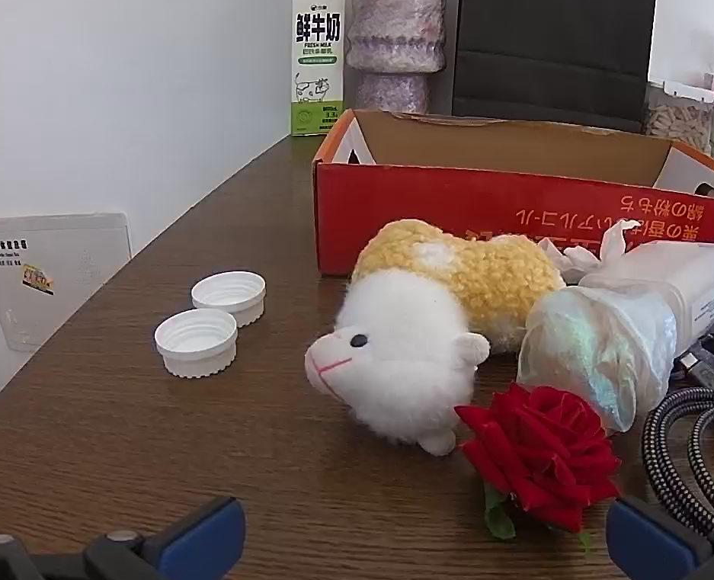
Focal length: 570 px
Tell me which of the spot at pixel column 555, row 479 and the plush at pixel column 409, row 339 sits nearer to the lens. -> the spot at pixel column 555, row 479
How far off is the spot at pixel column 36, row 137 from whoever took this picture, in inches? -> ~37.4 inches
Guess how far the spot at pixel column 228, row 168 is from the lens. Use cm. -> ~92.5 centimeters
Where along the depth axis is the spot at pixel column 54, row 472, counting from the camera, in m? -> ~0.203 meters
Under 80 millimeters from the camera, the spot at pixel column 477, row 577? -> no
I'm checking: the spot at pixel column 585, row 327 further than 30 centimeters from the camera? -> no
